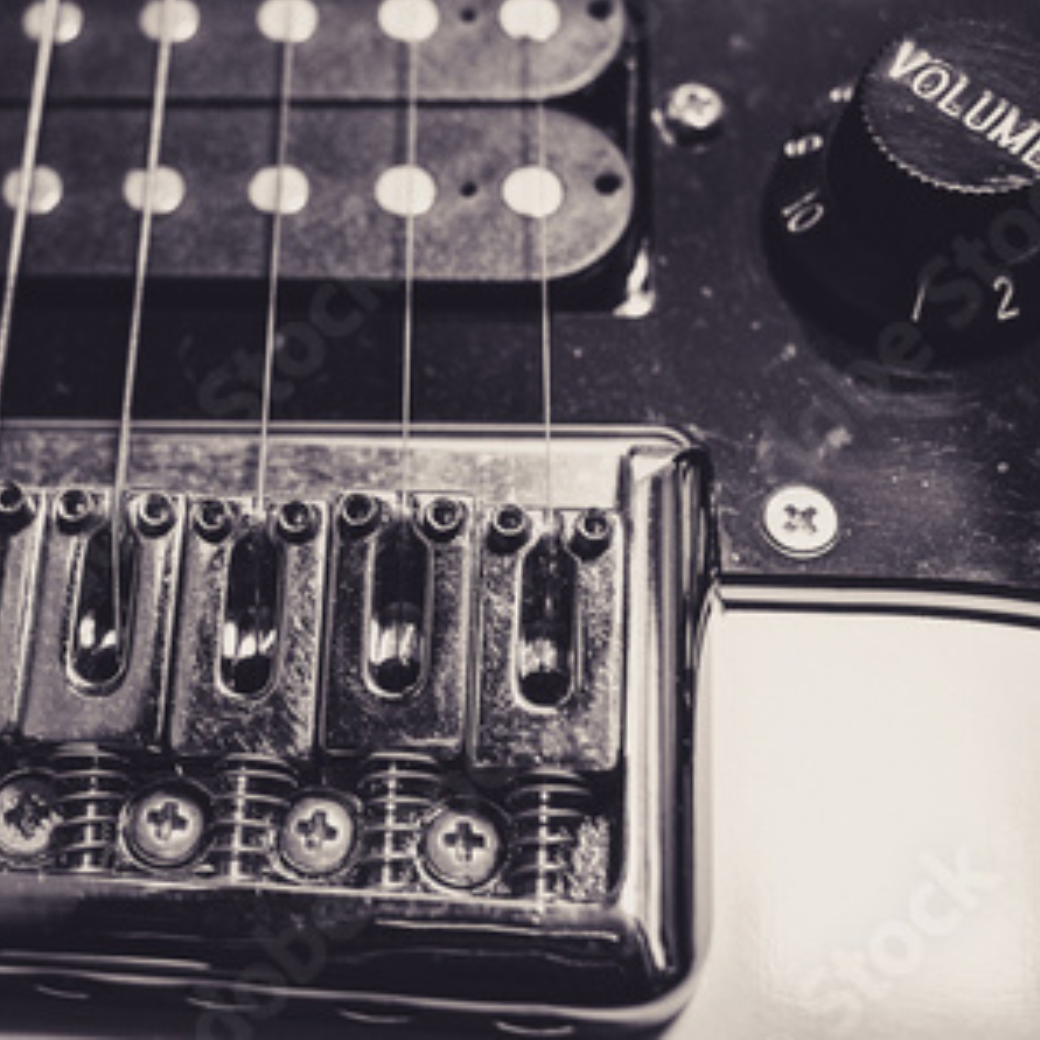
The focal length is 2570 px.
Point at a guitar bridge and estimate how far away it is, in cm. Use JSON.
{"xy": [201, 719], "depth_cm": 19.4}
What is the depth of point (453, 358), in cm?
21.8
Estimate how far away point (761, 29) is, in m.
0.233
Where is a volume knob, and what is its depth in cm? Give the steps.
Pixel: (940, 201)
Opposite edges: (852, 341), (1038, 47)
Span in the image = sqrt((1038 - 852)^2 + (341 - 47)^2) = 348 px
Actual span: about 2.8 cm
Depth = focal length * actual span / span in the image = 2570 * 2.8 / 348 = 20.7 cm
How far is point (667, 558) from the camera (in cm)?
19.9
